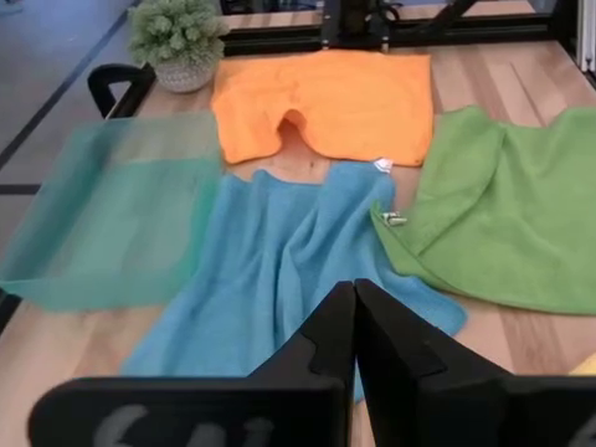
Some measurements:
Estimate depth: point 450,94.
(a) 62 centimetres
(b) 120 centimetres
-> (a)
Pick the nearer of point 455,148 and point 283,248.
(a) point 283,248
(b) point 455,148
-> (a)
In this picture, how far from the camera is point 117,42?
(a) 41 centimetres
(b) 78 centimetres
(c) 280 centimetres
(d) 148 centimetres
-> (c)
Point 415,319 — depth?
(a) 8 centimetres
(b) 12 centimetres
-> (a)
